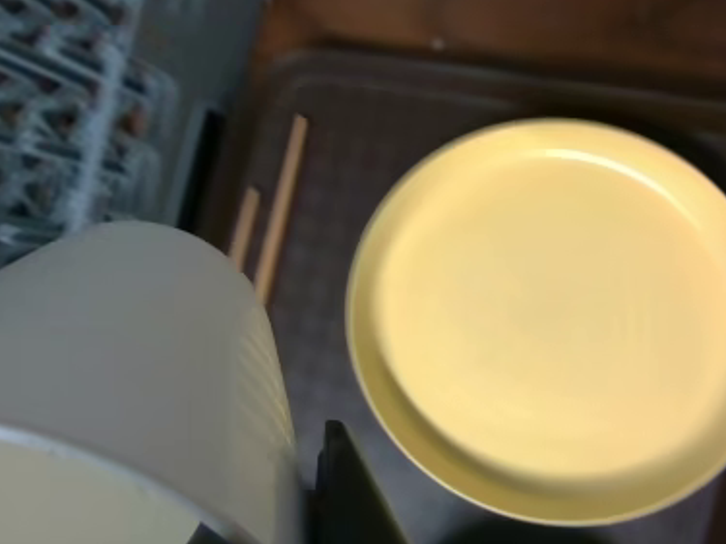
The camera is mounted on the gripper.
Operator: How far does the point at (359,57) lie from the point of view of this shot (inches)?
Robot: Roughly 14.1 in.
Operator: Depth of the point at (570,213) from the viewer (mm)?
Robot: Its depth is about 317 mm.
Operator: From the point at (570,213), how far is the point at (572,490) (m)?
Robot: About 0.130 m apart.
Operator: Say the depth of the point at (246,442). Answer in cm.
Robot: Estimated at 7.6 cm.
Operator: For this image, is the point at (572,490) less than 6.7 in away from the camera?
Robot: nope
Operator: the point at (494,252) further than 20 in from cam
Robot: nope
